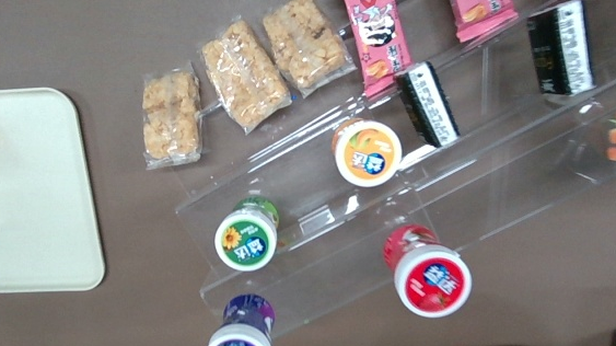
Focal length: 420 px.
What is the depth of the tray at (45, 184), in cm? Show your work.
Physical span ≈ 27.3 cm
Edge pixels: (14, 89), (20, 291)
Span in the image = sqrt((20 - 14)^2 + (291 - 89)^2) = 202 px
Depth = focal length * physical span / span in the image = 420 * 27.3 / 202 = 56.8 cm
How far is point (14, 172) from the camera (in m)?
0.545
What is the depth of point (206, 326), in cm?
59.7
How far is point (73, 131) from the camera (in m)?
0.527
